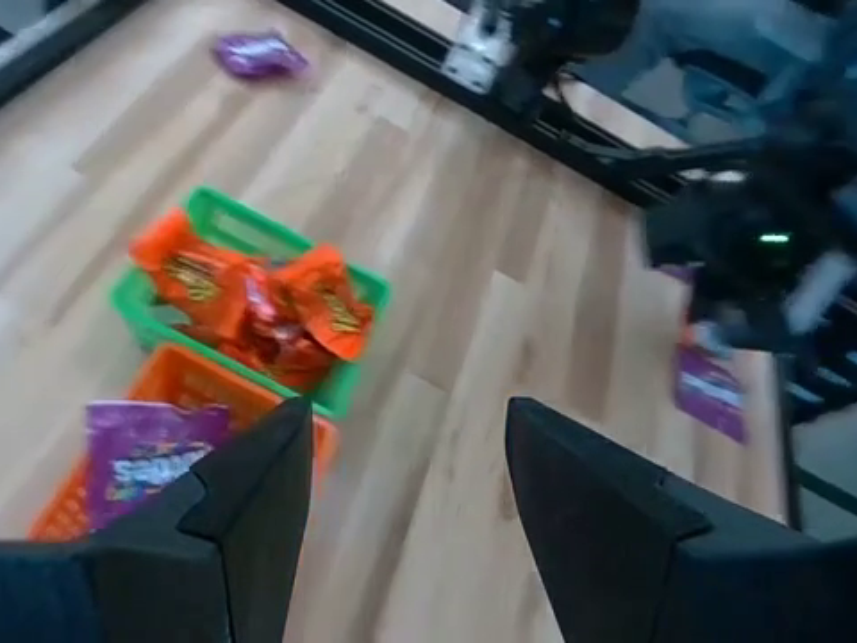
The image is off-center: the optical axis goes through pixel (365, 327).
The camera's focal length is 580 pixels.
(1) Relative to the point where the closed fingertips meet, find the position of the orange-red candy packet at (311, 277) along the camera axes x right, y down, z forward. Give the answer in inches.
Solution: (-1.7, -2.0, 10.5)
